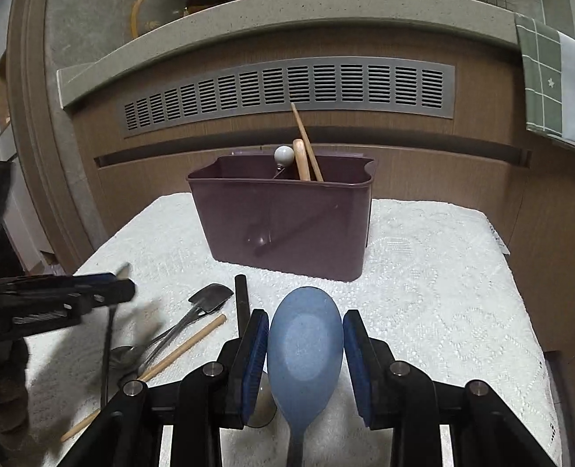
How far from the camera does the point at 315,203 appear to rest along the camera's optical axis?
0.740 feet

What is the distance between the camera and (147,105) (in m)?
0.416

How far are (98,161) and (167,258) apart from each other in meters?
0.427

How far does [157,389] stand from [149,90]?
1.643 feet

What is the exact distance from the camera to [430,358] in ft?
0.573

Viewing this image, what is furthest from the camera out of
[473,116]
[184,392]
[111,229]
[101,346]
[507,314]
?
[111,229]

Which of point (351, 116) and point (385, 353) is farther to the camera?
point (351, 116)

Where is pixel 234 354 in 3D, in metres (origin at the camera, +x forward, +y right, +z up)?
(0.088, -0.019, -0.042)

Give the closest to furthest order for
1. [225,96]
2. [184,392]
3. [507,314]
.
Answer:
1. [184,392]
2. [507,314]
3. [225,96]

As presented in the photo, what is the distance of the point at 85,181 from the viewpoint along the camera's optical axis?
1.815 feet

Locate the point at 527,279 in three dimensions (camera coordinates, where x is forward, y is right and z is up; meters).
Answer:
(0.377, 0.475, -0.086)

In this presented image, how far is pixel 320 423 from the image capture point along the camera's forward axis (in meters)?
0.148

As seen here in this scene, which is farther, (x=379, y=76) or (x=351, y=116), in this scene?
(x=351, y=116)

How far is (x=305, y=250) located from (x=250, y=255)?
0.066 metres

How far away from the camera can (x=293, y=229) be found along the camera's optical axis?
24.9 cm

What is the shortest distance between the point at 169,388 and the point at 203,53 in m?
0.446

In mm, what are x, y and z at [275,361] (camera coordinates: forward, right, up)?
(101, -5, -52)

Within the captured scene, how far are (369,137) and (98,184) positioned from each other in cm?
62.2

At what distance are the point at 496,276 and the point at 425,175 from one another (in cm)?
19.0

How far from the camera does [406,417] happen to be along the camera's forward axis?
0.052 m

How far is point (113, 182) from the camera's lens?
539 mm

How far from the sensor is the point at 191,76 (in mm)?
373
